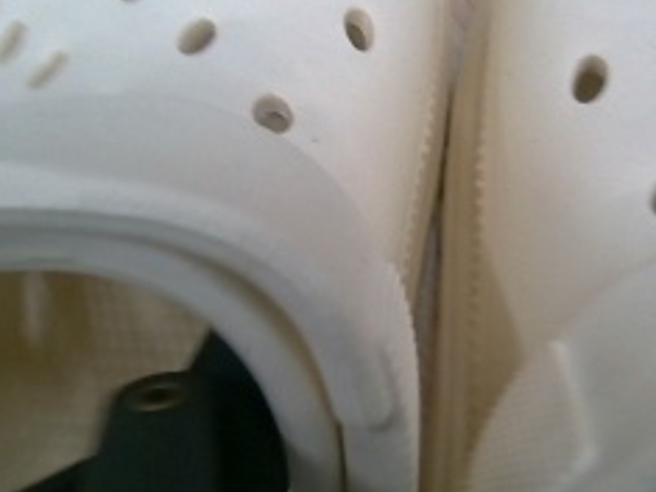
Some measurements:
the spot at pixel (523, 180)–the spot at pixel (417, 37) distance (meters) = 0.038
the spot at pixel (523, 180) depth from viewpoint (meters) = 0.095
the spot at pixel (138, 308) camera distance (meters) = 0.139
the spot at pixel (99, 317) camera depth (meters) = 0.142
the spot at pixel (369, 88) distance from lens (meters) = 0.103
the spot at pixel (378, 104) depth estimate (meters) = 0.103
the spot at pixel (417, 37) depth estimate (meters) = 0.114
